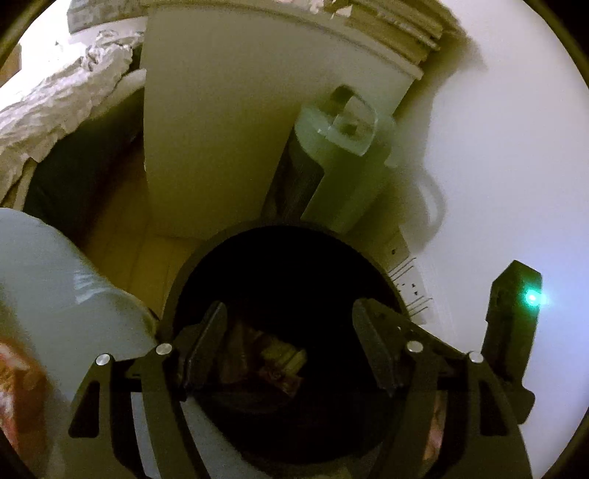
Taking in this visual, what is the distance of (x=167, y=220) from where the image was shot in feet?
2.176

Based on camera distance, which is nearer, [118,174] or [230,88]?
[230,88]

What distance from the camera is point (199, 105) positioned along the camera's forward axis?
0.388 metres

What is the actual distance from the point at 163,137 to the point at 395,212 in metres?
0.573

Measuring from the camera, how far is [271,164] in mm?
539

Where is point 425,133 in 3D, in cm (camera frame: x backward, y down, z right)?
(-39.1, -24.8, 29.8)

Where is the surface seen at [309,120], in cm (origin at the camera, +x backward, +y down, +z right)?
(-32.0, -20.0, 3.0)

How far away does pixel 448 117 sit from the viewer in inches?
12.83

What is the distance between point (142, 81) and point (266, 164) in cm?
77.2

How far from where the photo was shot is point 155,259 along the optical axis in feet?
2.148

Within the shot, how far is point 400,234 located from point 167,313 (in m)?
0.457

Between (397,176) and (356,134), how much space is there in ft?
0.752

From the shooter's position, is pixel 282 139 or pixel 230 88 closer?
pixel 230 88

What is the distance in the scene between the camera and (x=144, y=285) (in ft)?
1.948

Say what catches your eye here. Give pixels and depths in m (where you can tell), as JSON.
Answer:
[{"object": "plain white wall", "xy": [497, 147]}, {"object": "tall pale cabinet panel", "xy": [221, 122], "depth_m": 0.430}, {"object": "rumpled white bed sheet", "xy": [55, 107]}]

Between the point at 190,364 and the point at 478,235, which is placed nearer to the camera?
the point at 190,364

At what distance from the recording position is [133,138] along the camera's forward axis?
0.746 metres

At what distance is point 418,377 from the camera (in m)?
0.053
